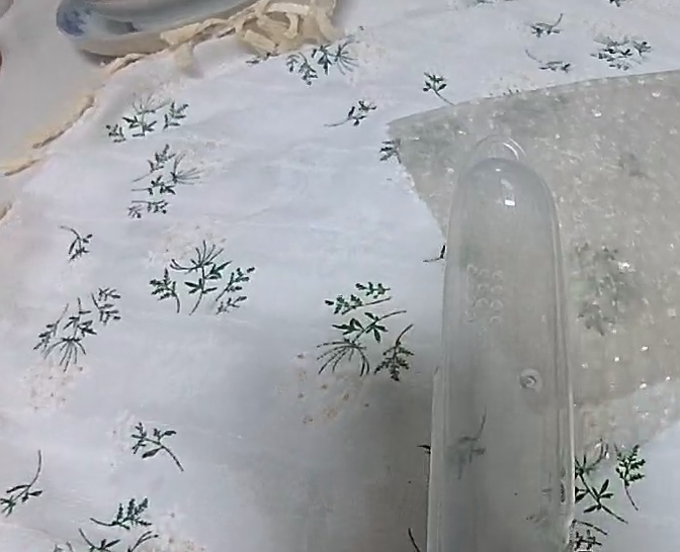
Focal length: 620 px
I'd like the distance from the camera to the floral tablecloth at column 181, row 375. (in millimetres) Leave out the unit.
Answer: 238
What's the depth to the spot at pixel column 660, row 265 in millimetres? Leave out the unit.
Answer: 244
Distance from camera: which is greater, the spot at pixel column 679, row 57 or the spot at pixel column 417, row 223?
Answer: spot at pixel column 679, row 57
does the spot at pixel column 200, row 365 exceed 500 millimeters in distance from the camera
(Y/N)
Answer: N
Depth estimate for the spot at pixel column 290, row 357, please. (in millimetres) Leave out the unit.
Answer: 236
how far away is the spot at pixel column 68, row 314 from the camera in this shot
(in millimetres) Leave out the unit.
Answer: 265
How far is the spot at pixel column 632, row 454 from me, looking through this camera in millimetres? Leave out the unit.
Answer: 196
